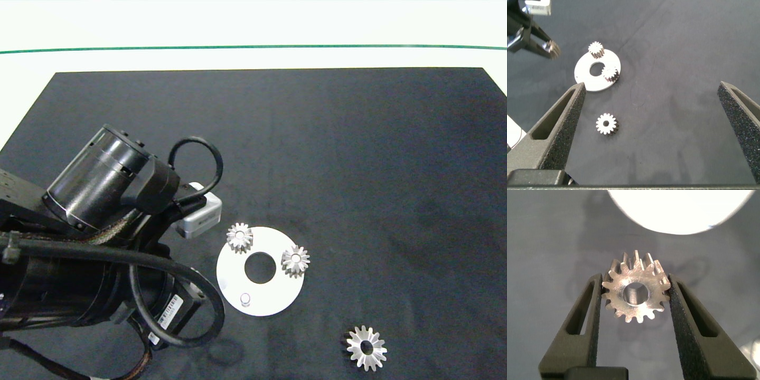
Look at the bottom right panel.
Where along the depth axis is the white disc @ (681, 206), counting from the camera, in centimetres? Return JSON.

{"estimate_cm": 18.5}

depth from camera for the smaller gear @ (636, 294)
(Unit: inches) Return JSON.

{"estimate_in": 4.9}

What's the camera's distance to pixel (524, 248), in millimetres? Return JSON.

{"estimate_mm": 183}

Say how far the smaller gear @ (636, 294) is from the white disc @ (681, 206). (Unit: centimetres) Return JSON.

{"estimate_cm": 11.4}

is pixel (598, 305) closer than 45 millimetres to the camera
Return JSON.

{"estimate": false}

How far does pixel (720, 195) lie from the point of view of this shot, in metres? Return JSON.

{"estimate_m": 0.189}

